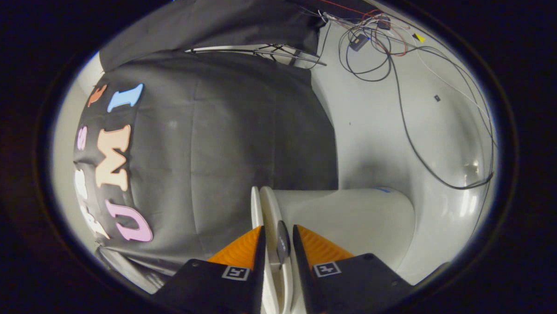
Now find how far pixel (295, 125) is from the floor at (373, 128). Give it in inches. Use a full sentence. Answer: From the floor at (373, 128) to pixel (295, 125) it is 11.5 inches.
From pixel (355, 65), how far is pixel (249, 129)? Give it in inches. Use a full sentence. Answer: The 3D distance between pixel (355, 65) and pixel (249, 129) comes to 19.4 inches.
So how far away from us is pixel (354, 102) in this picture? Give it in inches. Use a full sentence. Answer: The scene depth at pixel (354, 102) is 17.4 inches.
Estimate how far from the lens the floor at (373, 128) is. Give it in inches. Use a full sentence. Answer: The distance between the lens and the floor at (373, 128) is 14.3 inches.
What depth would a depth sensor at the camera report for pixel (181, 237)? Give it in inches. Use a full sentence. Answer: The estimated depth of pixel (181, 237) from the camera is 18.9 inches.
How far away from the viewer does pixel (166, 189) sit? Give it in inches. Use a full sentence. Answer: Measured from the camera, pixel (166, 189) is 18.8 inches away.
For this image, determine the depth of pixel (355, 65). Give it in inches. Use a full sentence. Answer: Looking through the camera, pixel (355, 65) is about 15.3 inches away.
